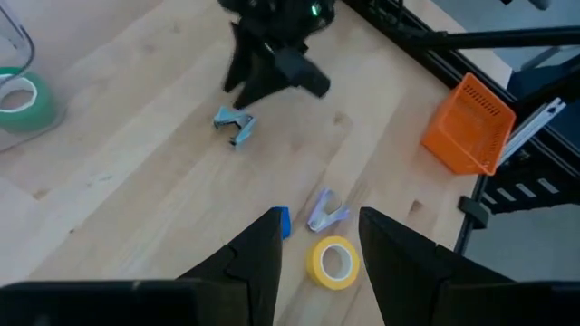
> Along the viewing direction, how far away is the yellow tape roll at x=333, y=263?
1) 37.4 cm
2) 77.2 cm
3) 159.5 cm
1)
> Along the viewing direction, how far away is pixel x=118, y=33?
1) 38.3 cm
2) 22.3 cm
1)
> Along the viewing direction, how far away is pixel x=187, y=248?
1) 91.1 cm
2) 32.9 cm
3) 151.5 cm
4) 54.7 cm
2)
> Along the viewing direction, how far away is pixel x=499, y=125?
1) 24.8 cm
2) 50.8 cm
2)
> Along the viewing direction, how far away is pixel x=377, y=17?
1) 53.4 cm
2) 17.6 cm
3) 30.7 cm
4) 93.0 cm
1)
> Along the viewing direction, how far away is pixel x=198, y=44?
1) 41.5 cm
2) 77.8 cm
1)
